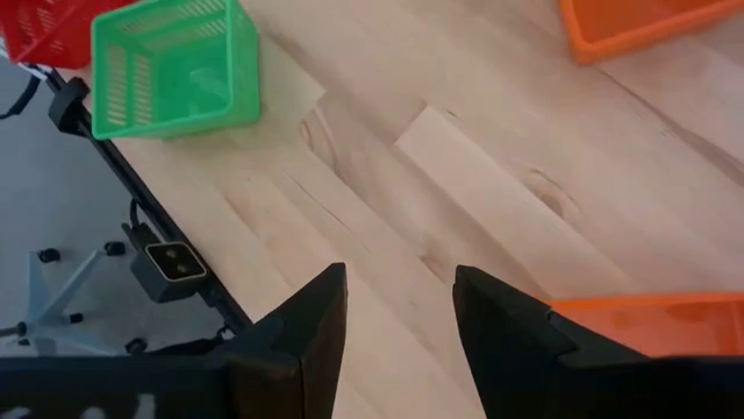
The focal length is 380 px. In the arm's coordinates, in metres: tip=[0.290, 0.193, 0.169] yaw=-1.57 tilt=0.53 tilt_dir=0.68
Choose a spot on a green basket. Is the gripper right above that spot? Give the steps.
Green basket: pixel (174, 45)
Where the gripper would land: (468, 247)
Gap right in the picture: about -0.278 m
Gap up in the picture: about 0.195 m
Picture right, in the arm's axes = (cos(yaw), sin(yaw)) = (cos(-1.57), sin(-1.57)) = (0.001, -1.000)
Picture up, in the arm's axes = (-sin(yaw), cos(yaw)) = (1.000, 0.001)
Move = gap right * picture right + gap up * picture up = -0.278 * (0.001, -1.000) + 0.195 * (1.000, 0.001) = (0.195, 0.278) m
Goal = tip + move = (0.290, 0.193) + (0.195, 0.278) = (0.485, 0.471) m
Distance to move = sqrt(0.195^2 + 0.278^2) = 0.340 m
Lined up (within 0.02 m)? 0.340 >= 0.02, so no
